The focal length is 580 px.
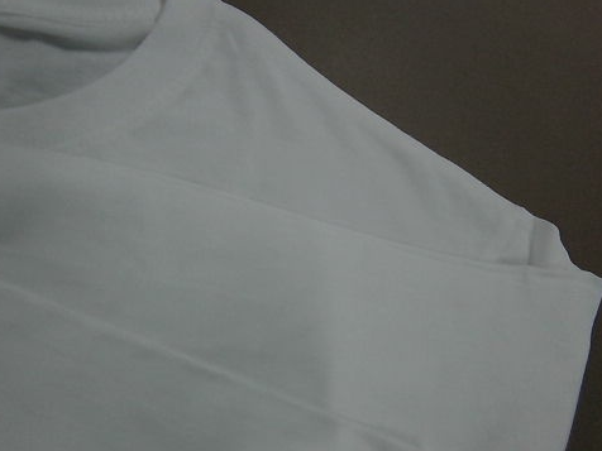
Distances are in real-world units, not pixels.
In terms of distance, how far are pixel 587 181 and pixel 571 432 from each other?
0.448 feet

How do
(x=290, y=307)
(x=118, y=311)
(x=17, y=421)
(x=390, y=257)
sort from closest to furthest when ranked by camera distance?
(x=17, y=421) → (x=118, y=311) → (x=290, y=307) → (x=390, y=257)

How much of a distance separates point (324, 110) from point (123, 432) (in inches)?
6.42

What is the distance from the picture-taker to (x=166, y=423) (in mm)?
203

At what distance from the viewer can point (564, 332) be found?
0.870ft

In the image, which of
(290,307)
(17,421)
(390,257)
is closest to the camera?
(17,421)

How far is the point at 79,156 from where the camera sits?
0.23m

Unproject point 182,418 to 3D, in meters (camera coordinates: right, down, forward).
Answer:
(-0.041, 0.068, 0.205)

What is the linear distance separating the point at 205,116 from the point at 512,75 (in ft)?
0.60

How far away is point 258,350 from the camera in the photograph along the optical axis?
0.22 meters

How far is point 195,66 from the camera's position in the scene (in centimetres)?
26.1

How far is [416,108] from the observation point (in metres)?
0.30

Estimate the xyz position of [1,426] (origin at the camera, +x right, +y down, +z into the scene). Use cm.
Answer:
(-9.5, 6.4, 18.6)

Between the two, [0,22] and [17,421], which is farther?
[0,22]

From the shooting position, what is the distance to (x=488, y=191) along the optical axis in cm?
29.0

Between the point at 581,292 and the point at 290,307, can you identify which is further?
the point at 581,292

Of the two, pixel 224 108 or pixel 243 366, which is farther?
pixel 224 108

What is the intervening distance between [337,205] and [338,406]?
0.09 metres

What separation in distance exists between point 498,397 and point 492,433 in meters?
0.02

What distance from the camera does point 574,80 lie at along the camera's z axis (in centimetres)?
34.6

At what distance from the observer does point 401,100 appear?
0.968 feet

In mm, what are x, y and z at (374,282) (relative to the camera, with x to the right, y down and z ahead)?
(32, 24, 251)
